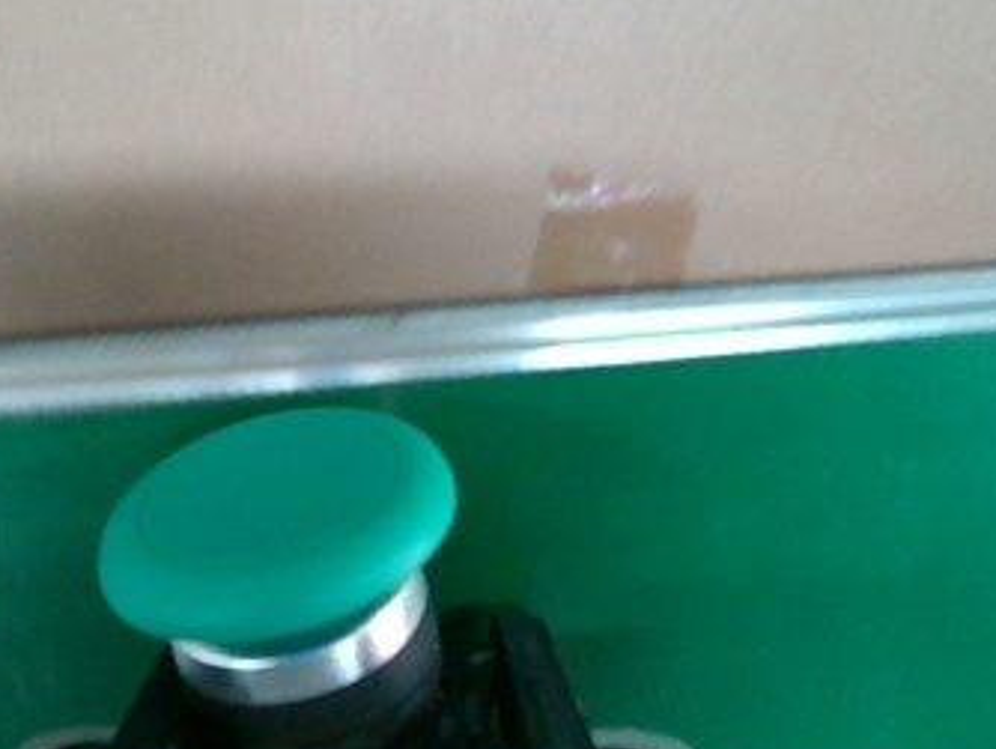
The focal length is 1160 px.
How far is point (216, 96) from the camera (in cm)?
20.8
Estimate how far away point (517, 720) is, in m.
0.132
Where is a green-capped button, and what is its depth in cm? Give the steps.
Position in the image: (272, 529)
Edges: (106, 599), (446, 462)
Span in pixels = sqrt((446 - 106)**2 + (599 - 462)**2) = 367 px
Physical span ~ 4.0 cm
Distance = focal length * physical span / span in pixels = 1160 * 4.0 / 367 = 12.6 cm
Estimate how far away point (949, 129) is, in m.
0.221
